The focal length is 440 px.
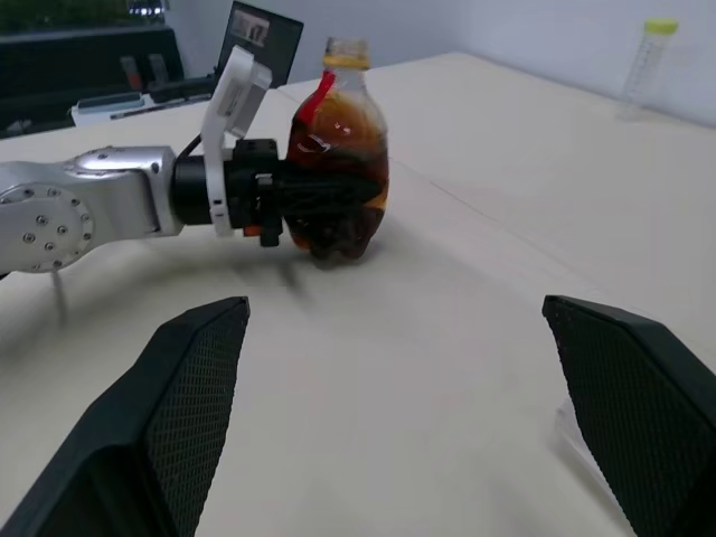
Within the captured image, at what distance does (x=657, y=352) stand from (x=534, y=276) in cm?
27.5

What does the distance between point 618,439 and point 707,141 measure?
0.60 meters

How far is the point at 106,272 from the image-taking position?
341 mm

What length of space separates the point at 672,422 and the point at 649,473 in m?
0.01

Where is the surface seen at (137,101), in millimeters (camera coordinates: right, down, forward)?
(-532, -414, 1070)

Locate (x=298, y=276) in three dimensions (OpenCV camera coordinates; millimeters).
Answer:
(-42, 6, 335)

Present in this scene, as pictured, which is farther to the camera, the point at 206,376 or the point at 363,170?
the point at 363,170

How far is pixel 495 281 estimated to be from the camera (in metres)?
0.33

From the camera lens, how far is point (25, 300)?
1.041 feet

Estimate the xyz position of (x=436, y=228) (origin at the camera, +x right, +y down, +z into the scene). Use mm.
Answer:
(72, -35, 380)

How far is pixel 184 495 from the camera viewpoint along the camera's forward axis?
0.07 m

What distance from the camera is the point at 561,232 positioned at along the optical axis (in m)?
0.37

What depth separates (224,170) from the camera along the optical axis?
278 millimetres

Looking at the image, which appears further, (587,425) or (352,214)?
(352,214)

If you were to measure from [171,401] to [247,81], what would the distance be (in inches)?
8.75

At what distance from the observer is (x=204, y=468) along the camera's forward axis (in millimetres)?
74

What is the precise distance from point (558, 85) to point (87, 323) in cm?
70.1

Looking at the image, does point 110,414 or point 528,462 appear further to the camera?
point 528,462

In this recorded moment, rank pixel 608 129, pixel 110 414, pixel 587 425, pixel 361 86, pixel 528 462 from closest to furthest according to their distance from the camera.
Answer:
pixel 110 414, pixel 587 425, pixel 528 462, pixel 361 86, pixel 608 129

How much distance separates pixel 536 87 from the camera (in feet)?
2.18

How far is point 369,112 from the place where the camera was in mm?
290

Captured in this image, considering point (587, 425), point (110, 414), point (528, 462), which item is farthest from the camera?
point (528, 462)

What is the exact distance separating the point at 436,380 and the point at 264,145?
190mm
